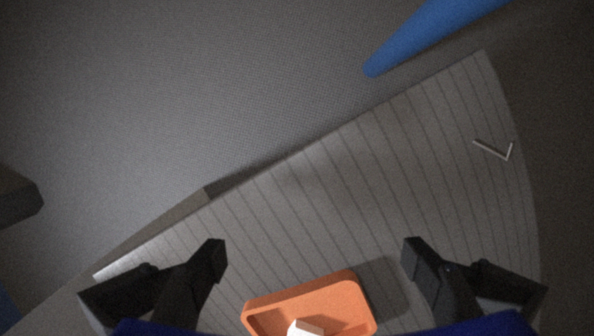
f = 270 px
* **the tray located at column 315, row 311 depth estimate:** 32.6 centimetres
* **the spot at pixel column 275, row 31 camera depth:** 111.8 centimetres
* **depth reading for the hex key located at column 494, row 152:** 27.1 centimetres
* **the block located at column 304, row 330 z distance from camera:** 31.4 centimetres
